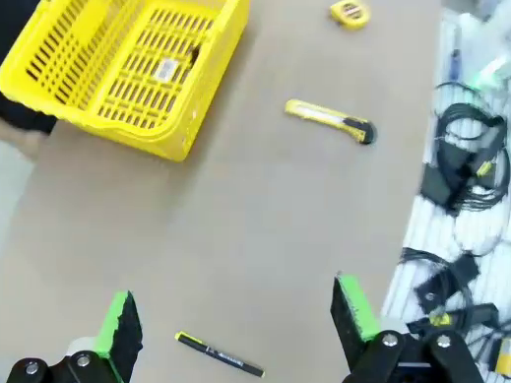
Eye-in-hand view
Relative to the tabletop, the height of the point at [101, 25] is 0.086m.
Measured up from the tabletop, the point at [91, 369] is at 0.401m.
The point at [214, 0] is 0.040m above the tabletop.
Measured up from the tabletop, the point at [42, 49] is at 0.153m.
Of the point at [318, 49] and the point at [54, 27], the point at [54, 27] is higher.
